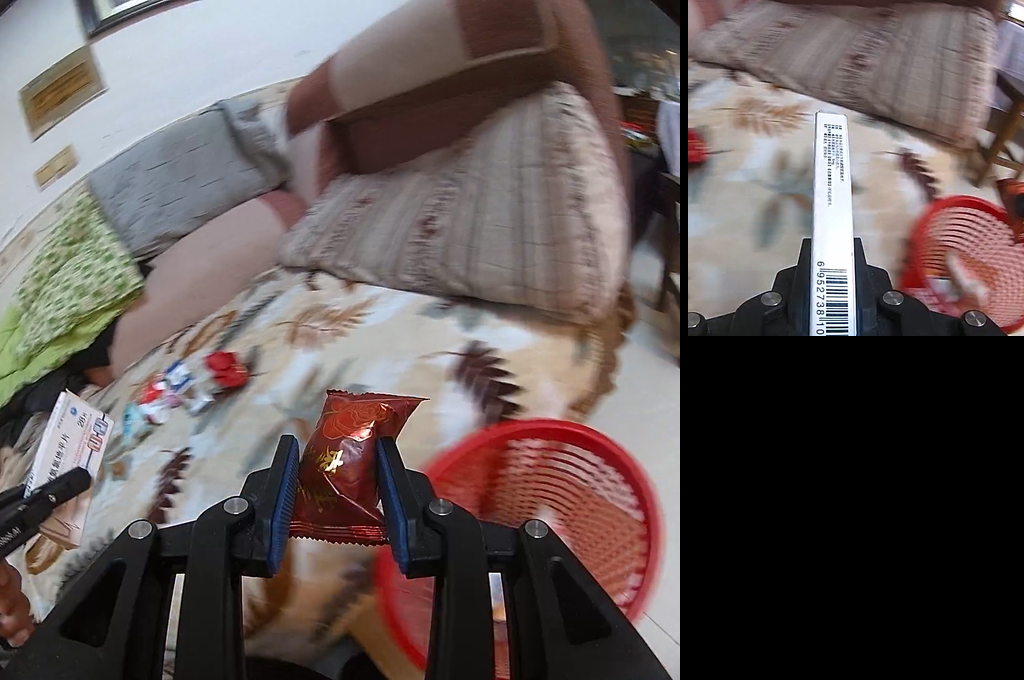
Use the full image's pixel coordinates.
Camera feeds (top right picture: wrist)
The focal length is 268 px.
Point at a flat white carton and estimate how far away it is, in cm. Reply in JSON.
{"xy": [832, 218], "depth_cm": 8.9}
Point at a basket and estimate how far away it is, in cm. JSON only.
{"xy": [973, 262], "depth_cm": 35.1}
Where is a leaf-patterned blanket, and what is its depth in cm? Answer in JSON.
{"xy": [747, 157], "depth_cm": 36.1}
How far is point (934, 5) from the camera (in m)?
0.498
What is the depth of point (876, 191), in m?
0.348
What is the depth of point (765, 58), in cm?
55.7
